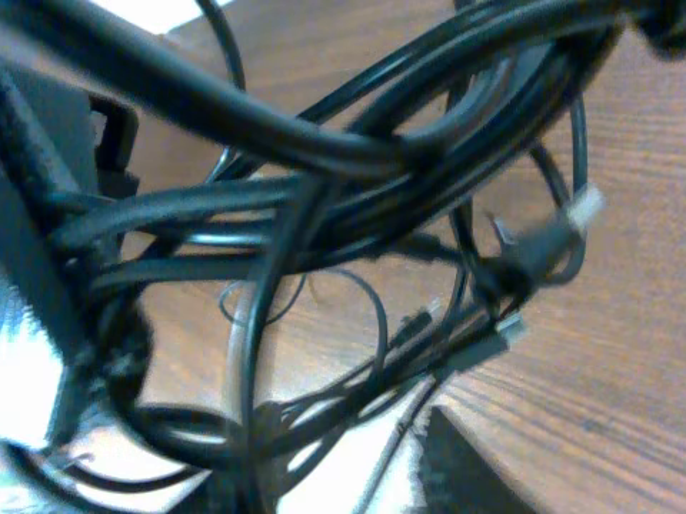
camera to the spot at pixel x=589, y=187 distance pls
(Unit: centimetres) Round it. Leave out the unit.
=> 27
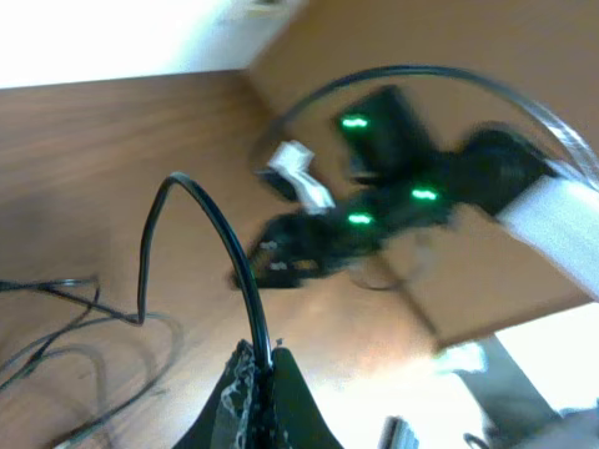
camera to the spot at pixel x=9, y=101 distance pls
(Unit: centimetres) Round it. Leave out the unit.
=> 48
